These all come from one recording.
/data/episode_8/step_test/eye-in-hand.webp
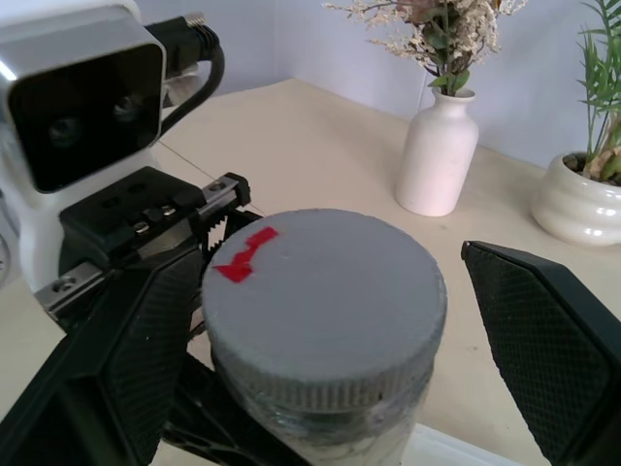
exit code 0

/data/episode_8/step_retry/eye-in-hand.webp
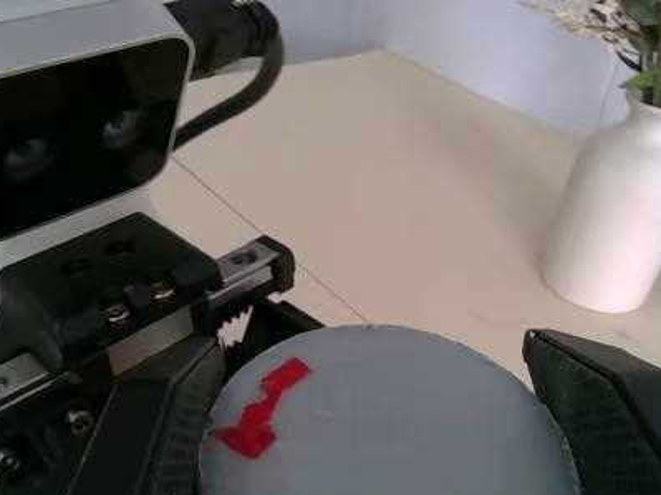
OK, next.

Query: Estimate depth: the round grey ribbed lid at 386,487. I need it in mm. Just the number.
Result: 76
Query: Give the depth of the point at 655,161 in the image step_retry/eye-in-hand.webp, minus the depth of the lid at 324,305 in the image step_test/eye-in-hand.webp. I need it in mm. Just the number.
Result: 342
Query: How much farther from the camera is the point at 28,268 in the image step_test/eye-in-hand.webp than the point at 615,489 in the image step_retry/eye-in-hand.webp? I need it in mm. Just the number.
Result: 53
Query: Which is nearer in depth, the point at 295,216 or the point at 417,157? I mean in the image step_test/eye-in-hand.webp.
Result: point at 295,216
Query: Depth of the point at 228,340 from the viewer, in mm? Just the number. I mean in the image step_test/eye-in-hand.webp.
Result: 67
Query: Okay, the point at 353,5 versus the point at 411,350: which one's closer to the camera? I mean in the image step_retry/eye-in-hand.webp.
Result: point at 411,350
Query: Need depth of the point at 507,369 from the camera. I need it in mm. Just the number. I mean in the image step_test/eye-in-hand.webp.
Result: 81
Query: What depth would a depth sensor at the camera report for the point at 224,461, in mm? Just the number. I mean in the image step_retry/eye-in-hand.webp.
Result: 80
